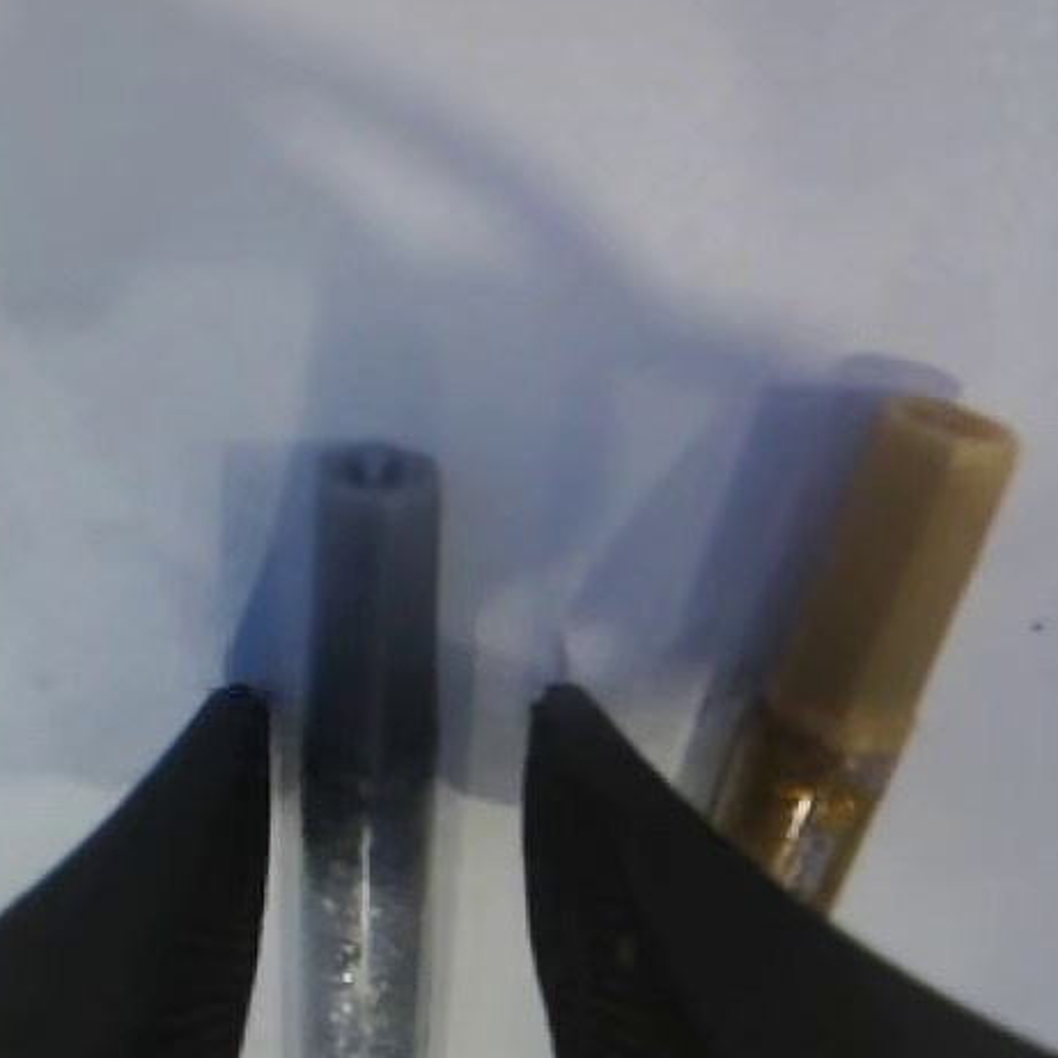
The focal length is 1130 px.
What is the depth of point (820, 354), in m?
0.104
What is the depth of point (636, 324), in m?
0.103
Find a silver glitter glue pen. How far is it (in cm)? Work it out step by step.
Position in the image: (372, 717)
Edge pixels: (296, 748), (436, 750)
Size in pixels = sqrt((436 - 296)^2 + (750 - 748)^2) = 140 px
Actual size ≈ 1.5 cm
Depth = focal length * actual size / size in pixels = 1130 * 1.5 / 140 = 12.1 cm
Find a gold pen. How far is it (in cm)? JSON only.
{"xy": [861, 623], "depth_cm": 10.5}
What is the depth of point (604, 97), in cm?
9.4
